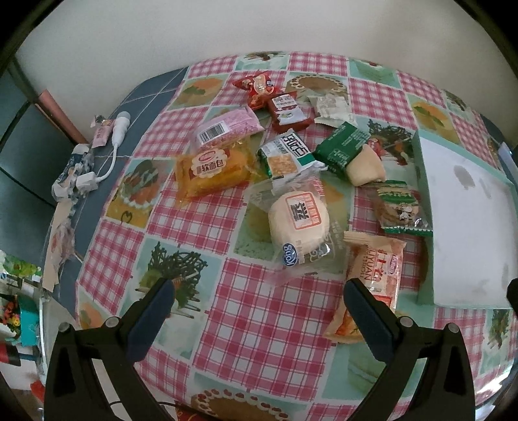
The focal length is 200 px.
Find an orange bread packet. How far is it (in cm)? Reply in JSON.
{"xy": [214, 170], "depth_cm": 20.5}
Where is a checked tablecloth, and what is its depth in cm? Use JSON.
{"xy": [259, 324], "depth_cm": 17.1}
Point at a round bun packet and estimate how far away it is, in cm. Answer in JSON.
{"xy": [299, 220], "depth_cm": 15.8}
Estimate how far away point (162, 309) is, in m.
0.083
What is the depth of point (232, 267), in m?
0.199
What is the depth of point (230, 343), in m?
0.165
